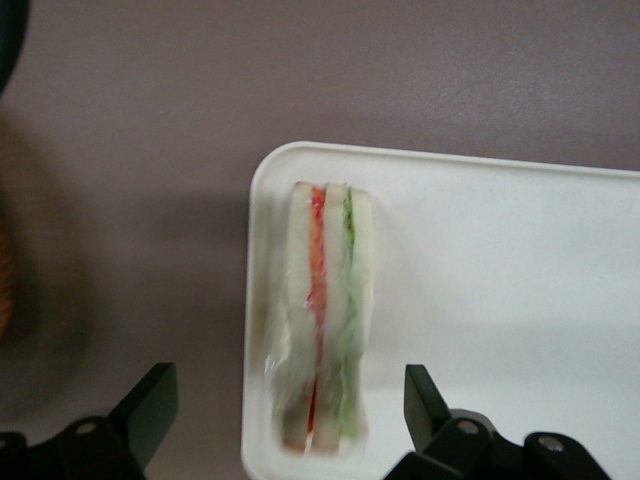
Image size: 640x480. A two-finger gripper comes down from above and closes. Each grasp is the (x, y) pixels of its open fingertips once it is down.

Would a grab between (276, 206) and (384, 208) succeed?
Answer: No

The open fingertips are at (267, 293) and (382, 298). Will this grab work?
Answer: Yes

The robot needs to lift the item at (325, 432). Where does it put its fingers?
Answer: [[260, 303], [388, 316]]

